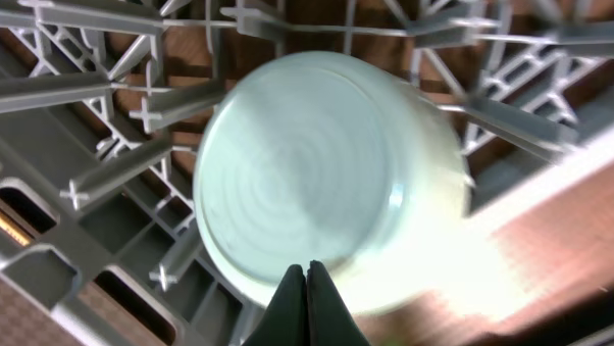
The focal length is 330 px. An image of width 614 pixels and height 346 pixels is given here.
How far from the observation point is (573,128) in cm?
18.7

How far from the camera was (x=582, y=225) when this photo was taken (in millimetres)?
220

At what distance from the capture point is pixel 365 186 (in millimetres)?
122

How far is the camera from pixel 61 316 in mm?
159

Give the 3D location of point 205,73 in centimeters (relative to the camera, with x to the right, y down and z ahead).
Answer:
(-6.5, -6.3, 20.9)

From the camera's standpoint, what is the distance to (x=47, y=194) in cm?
18.6

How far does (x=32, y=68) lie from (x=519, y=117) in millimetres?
290

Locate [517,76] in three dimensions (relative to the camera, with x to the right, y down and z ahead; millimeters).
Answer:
(114, -52, 180)

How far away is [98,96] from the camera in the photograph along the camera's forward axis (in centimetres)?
19.9

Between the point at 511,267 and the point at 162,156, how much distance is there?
24.9 centimetres

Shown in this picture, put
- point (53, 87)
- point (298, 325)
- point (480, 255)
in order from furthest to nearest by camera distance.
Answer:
point (480, 255)
point (53, 87)
point (298, 325)

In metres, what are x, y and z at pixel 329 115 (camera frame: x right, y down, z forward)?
(0.009, -0.021, 0.125)

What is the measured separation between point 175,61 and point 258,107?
0.11 m

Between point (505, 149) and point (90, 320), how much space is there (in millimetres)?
252

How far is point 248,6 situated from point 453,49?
12.9cm

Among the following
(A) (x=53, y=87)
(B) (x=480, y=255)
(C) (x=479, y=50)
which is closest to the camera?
(A) (x=53, y=87)

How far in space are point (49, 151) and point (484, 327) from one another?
1.082 ft

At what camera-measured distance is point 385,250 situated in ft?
0.40

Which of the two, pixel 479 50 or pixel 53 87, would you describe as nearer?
pixel 53 87

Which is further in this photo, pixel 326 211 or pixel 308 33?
pixel 308 33

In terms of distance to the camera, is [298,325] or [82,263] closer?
[298,325]

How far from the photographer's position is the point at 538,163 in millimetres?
186

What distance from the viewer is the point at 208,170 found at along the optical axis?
13.9cm
